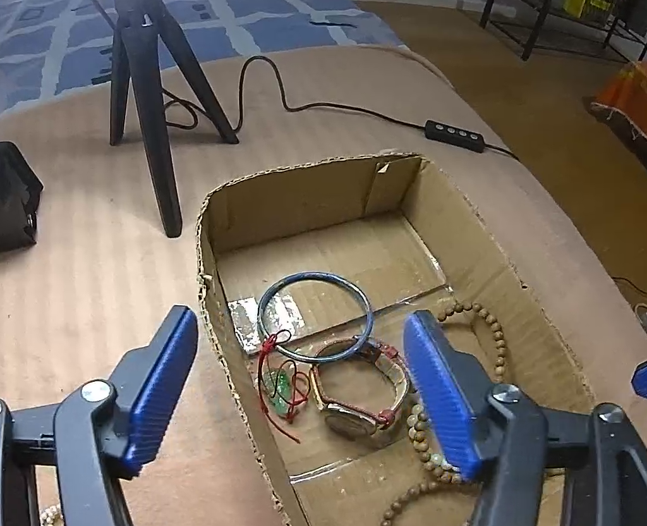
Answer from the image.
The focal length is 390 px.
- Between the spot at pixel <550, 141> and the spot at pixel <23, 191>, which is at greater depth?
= spot at pixel <550, 141>
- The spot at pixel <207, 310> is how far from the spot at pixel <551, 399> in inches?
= 8.4
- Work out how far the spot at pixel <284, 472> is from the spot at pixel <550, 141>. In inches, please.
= 48.7
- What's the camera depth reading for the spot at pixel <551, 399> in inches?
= 8.2
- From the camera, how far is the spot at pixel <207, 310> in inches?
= 7.2
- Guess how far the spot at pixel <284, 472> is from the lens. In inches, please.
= 7.5
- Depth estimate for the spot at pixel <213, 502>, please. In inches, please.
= 7.3
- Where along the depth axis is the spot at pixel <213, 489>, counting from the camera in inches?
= 7.4
